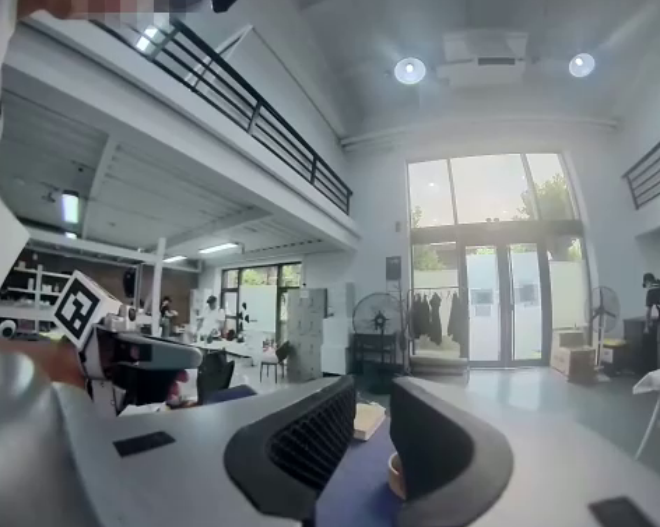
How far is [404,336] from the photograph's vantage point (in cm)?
315.3

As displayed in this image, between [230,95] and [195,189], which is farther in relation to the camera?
[195,189]

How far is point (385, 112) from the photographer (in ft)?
14.001

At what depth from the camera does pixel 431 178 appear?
3962 millimetres

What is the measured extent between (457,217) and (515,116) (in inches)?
93.94

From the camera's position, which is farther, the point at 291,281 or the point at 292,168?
the point at 291,281

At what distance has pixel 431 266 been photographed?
372.7 cm

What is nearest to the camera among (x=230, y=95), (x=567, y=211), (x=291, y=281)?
(x=230, y=95)

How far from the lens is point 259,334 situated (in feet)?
17.158

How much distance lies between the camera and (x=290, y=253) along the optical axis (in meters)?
4.902

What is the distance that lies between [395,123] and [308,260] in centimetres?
365.7

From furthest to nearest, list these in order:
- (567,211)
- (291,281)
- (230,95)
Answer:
1. (291,281)
2. (567,211)
3. (230,95)

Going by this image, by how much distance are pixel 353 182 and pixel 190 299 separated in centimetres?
590.0

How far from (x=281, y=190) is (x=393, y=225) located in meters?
2.324

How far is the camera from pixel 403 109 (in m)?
4.038

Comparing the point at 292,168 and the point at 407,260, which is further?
the point at 407,260

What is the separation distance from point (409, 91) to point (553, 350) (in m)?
5.952

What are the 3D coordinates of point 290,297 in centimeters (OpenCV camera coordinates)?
(-84.2, 69.6, 443.9)

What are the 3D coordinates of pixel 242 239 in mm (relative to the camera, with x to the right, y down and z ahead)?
(-1894, -512, 4540)

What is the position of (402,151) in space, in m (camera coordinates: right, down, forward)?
(1.490, -2.485, 4.132)

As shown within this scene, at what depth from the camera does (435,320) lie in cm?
318.9

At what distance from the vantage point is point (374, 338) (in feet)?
11.578

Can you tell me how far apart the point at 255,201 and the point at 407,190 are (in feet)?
9.991
